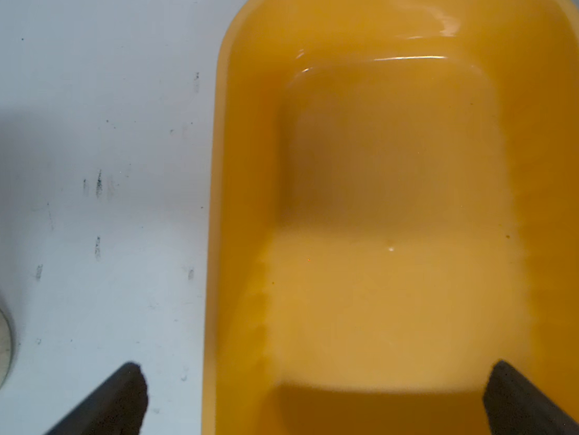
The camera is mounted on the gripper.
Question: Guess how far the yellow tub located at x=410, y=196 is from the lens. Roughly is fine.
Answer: 198 mm

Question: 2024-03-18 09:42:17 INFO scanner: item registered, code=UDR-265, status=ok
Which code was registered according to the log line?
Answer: The registered code was UDR-265.

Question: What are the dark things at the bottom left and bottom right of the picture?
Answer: Gripper fingertips

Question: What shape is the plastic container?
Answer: Rectangular with rounded corners

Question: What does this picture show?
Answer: An empty yellow-orange plastic tub sits on a scuffed, pale surface, with two dark gripper tips at the bottom of the view.

